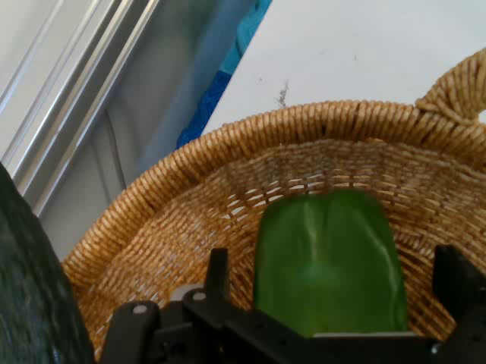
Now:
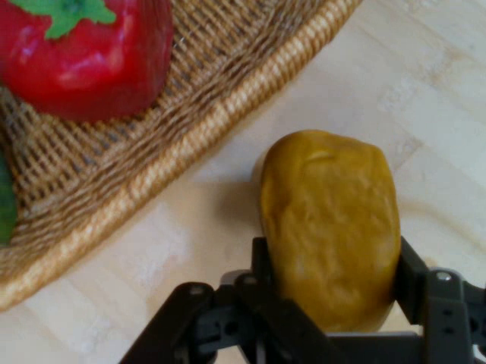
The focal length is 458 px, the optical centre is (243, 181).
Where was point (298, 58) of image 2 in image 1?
out of view
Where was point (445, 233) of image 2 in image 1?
out of view
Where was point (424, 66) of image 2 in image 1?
out of view
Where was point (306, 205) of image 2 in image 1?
out of view
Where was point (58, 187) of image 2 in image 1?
out of view
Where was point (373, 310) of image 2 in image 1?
out of view
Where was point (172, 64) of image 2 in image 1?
out of view
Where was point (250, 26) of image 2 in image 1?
out of view
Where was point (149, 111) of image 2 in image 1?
out of view
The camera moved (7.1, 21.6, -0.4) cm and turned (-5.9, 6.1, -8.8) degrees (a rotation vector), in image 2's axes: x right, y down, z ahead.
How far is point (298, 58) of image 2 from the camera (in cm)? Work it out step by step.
Same point in image 1: out of view, so can't triangulate
Estimated depth ≈ 16.3 cm
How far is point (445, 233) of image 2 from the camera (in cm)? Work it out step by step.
Same point in image 1: out of view, so can't triangulate
Estimated depth ≈ 21.8 cm
